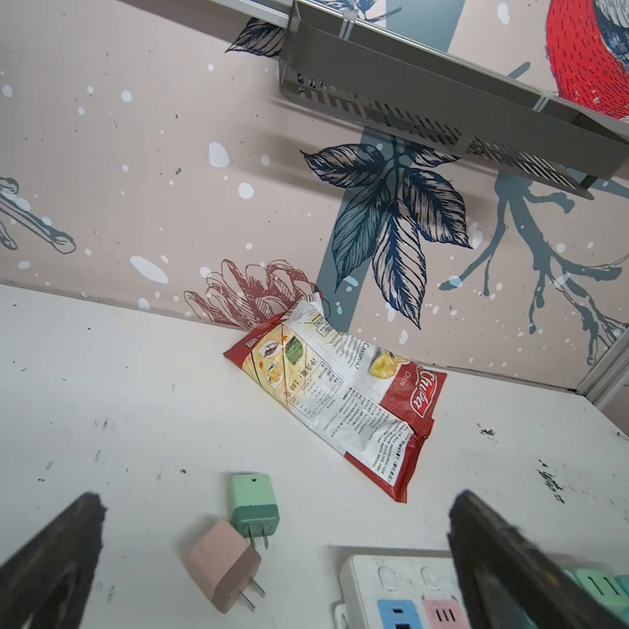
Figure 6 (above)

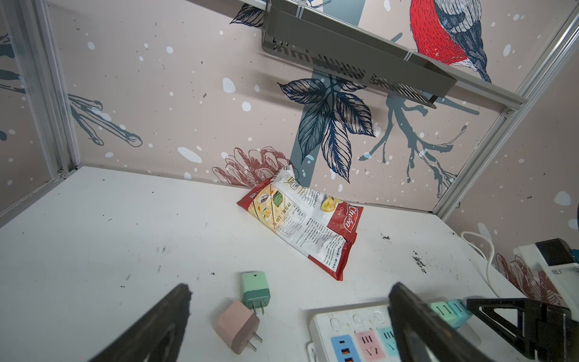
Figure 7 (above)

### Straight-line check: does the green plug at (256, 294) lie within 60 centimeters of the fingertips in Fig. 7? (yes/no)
yes

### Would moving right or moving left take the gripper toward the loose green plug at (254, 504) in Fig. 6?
left

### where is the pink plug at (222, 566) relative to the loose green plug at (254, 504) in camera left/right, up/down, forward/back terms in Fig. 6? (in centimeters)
left: 2.2 centimeters / down: 1.9 centimeters / back: 4.9 centimeters

